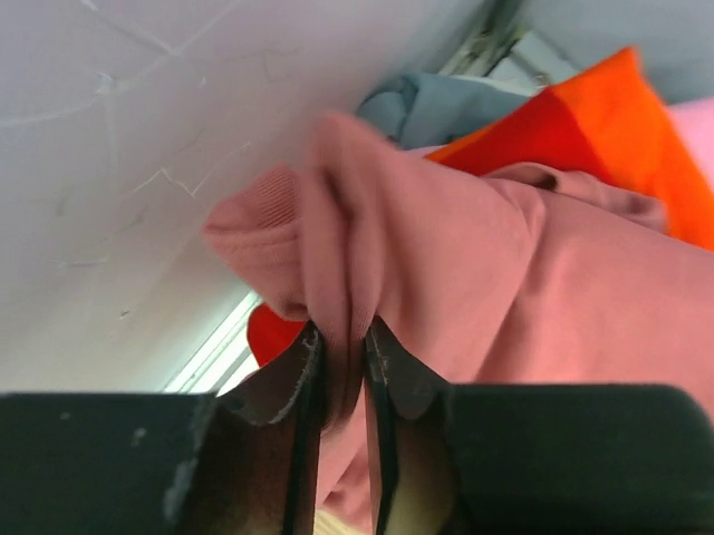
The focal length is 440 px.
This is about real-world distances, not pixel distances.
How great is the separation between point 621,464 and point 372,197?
0.114 metres

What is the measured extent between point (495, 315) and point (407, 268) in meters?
0.041

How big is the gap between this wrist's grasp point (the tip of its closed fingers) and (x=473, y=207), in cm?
6.1

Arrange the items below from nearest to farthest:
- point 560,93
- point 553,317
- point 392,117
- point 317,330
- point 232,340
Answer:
1. point 317,330
2. point 553,317
3. point 560,93
4. point 392,117
5. point 232,340

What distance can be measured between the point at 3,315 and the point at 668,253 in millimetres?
234

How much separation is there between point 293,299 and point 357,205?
3.6 cm

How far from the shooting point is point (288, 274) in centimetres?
13.8

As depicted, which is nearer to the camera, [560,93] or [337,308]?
[337,308]

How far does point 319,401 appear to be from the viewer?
0.399ft

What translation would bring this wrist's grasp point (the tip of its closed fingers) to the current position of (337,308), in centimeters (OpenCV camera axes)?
(-0.3, -0.7, -2.0)

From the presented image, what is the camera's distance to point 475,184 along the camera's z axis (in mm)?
164

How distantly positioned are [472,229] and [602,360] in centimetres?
7.7

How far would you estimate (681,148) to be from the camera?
0.197 metres

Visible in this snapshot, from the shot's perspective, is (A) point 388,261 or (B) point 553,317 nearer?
(A) point 388,261

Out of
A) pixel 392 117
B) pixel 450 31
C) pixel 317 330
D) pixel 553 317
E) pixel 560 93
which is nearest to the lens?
pixel 317 330

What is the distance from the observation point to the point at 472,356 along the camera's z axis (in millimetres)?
160

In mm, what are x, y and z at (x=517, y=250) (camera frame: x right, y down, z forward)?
(60, -7, 164)

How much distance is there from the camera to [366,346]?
0.406ft

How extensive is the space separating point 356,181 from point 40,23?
3.33 inches

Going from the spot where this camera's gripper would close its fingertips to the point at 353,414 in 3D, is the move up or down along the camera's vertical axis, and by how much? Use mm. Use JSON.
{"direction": "down", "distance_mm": 27}

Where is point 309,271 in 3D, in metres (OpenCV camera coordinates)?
(-0.014, 0.000, 0.130)

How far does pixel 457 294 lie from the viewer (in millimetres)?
152

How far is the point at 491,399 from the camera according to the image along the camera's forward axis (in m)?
0.034

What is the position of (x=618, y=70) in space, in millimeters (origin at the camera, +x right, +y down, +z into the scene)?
(117, -89, 194)

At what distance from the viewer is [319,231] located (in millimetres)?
133

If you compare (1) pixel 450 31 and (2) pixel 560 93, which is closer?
(2) pixel 560 93

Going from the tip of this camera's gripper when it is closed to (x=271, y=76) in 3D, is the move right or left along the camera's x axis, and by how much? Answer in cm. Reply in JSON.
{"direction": "left", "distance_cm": 2.6}
